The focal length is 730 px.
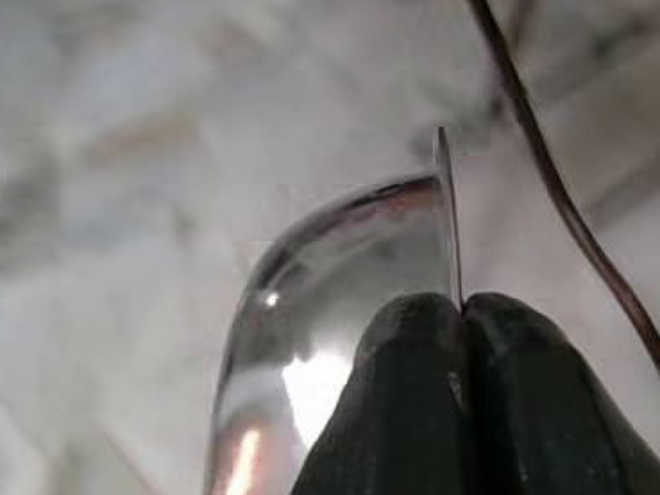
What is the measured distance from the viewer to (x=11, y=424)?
115.9cm

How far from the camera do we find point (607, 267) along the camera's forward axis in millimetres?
857

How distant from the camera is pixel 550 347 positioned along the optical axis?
73 millimetres

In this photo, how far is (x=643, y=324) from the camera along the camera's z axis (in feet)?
2.733

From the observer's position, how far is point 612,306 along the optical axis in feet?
3.047

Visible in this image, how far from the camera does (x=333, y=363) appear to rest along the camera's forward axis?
0.137m

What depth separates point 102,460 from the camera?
1.039 m

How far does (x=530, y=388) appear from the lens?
0.066 m
